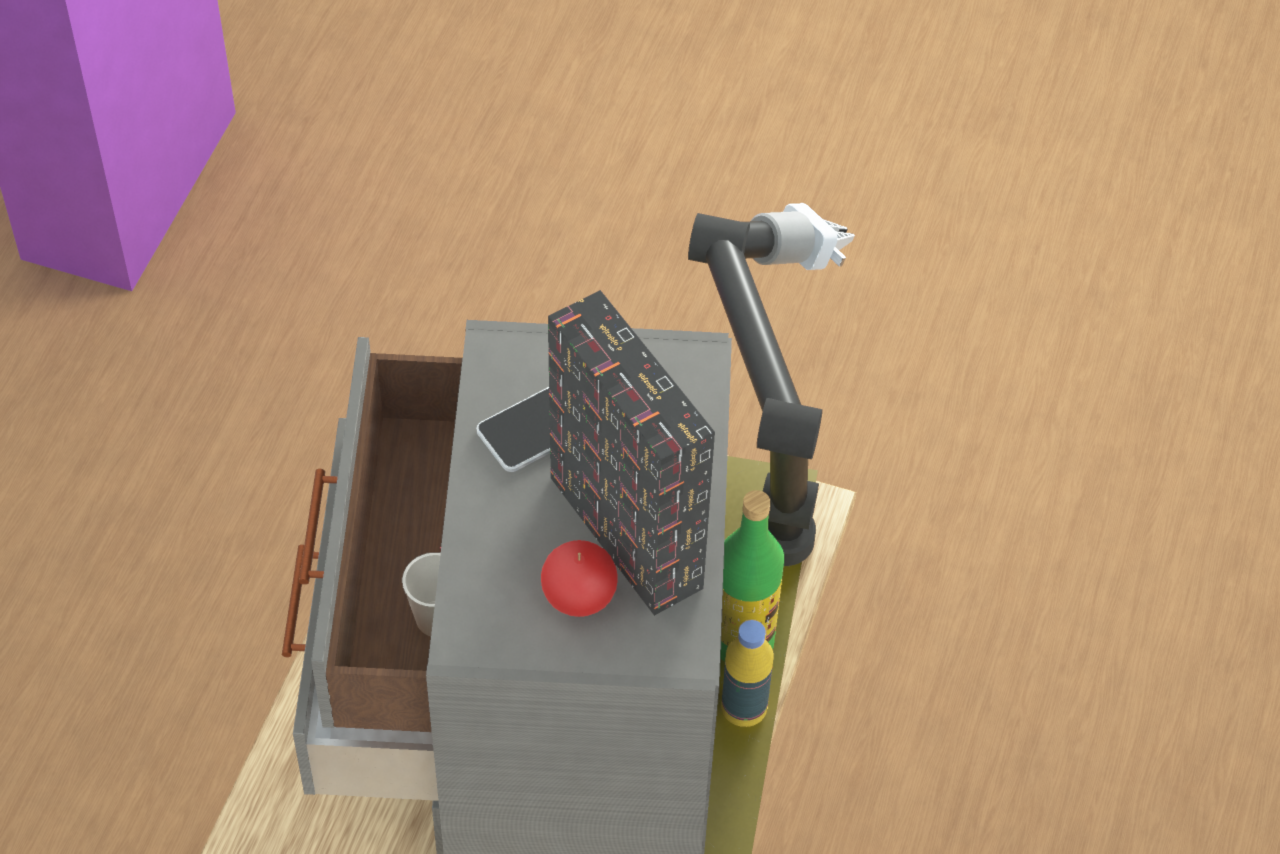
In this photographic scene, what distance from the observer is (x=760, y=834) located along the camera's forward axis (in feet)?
12.72

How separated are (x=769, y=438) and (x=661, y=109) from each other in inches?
78.33

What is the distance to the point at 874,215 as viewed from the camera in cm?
459.0

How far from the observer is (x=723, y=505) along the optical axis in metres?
2.64

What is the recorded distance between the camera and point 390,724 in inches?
104.25

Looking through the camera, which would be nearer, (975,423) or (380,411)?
(380,411)

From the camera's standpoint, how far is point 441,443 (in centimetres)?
286.6

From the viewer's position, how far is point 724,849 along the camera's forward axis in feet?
9.64

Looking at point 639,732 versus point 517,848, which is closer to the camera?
point 639,732

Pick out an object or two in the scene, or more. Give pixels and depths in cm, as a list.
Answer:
- bottle [751,573]: 291.7 cm

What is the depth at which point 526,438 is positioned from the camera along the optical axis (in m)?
2.68

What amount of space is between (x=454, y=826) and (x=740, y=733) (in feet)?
1.33

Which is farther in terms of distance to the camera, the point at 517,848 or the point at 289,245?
the point at 289,245

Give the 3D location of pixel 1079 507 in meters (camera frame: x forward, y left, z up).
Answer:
(4.233, -0.725, -0.133)

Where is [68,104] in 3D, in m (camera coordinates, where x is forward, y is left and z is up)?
(4.085, 0.910, 0.514)

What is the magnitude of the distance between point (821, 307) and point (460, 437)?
186.2 cm

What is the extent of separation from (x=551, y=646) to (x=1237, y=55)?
2753mm

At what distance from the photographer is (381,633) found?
2.72 metres
